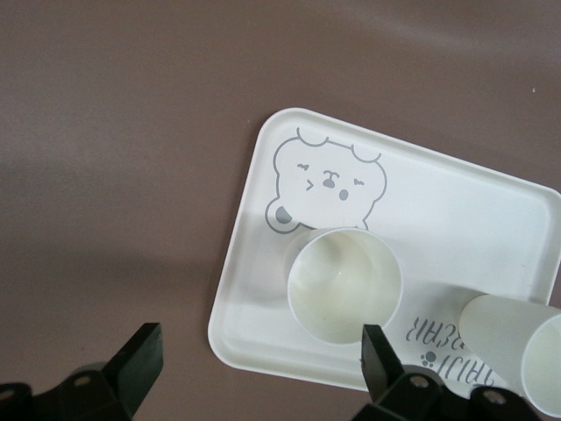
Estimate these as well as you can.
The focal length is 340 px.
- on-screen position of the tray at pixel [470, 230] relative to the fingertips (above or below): above
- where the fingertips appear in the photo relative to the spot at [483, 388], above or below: above
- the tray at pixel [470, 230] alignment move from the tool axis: 0.186 m to the right; 0.034 m up
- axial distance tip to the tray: 0.157 m
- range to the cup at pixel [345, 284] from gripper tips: 0.136 m
